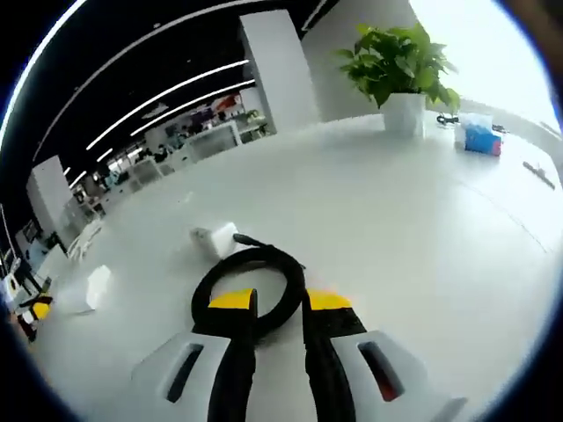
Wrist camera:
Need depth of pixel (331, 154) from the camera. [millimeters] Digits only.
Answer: 425
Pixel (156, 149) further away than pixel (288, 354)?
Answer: Yes
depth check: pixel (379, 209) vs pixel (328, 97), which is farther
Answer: pixel (328, 97)
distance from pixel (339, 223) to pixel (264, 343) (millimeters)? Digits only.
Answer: 147
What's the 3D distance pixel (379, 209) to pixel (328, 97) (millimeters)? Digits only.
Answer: 2779
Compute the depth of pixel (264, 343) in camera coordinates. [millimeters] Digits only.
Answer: 109
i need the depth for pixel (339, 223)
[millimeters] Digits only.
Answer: 204
